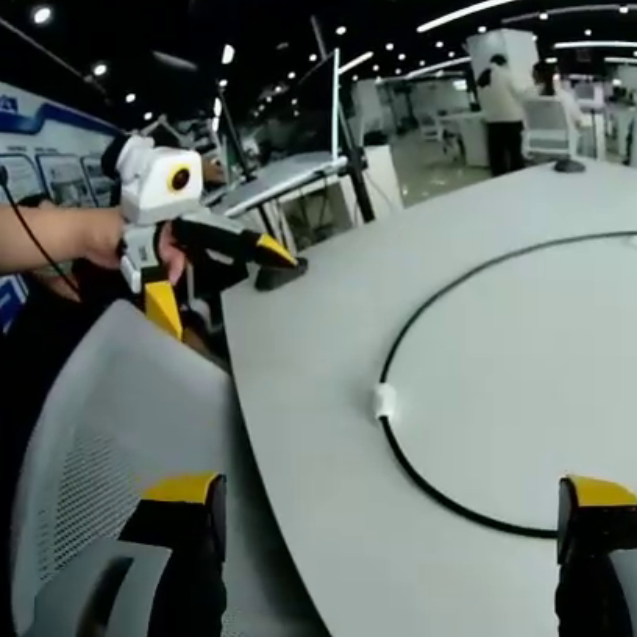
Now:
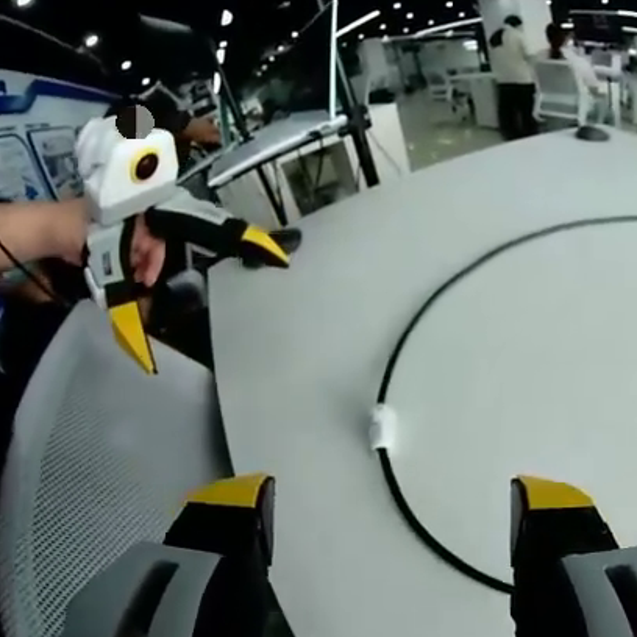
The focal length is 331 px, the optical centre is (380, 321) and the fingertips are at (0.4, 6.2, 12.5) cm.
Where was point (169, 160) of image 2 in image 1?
[197, 177]
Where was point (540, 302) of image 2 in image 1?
[519, 304]
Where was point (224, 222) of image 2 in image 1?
[241, 232]
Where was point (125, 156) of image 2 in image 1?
[164, 168]
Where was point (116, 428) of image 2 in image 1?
[140, 424]
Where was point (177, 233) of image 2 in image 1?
[198, 242]
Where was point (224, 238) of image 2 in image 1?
[241, 245]
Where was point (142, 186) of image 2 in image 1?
[175, 196]
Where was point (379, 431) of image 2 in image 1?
[381, 403]
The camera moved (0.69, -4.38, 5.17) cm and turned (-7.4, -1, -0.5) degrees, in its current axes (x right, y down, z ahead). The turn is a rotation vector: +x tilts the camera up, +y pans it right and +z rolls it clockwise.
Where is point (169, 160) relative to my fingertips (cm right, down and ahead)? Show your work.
In image 1: (197, 177)
Lens distortion: too large to triangulate
Estimated depth ~ 19.0 cm
Right of the camera ~ -16.0 cm
Down from the camera ~ -12.2 cm
From the fingertips = (right, down, depth) - fingertips = (-16.0, -12.2, 19.0) - (0.4, 6.2, 12.5) = (-16.4, -18.4, 6.5) cm
Between the fingers? no
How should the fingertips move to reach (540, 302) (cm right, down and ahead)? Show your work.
In image 1: (519, 304)
Lens distortion: large, but it mostly cancels out here
Corrected for the turn = (519, 304) rotated by (7.4, 1, 0.5) degrees = (528, 262)
Parallax in y = 262 - 302 = -40 px
Pixels from centre = 262 - 321 = -59 px
Depth = (focal length * move down - pixels from centre * move ahead) / parallax = (331 * (-4.38) - (-59) * 5.17) / (-40) = (-1449.78 - (-305.03)) / (-40) = -1144.75 / (-40) = 28.6 cm
Right of the camera ~ 15.2 cm
Down from the camera ~ -1.8 cm
From the fingertips = (right, down, depth) - fingertips = (15.2, -1.8, 28.6) - (0.4, 6.2, 12.5) = (14.8, -8.0, 16.1) cm
Between the fingers? no
